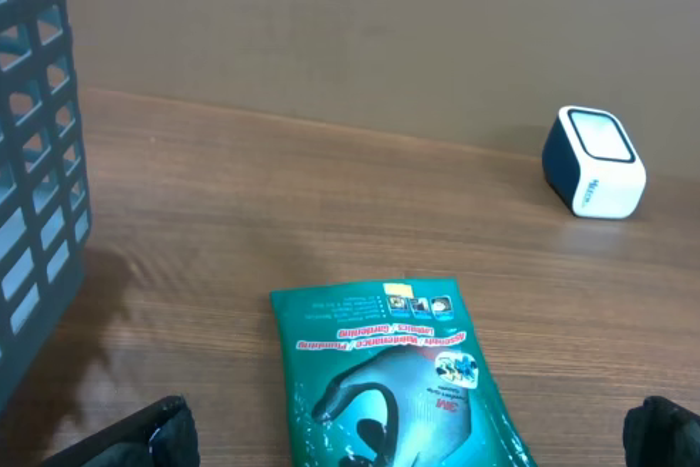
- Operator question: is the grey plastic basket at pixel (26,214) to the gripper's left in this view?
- yes
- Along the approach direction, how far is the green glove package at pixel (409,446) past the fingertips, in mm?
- 105 mm
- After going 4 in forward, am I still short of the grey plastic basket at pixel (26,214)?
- yes
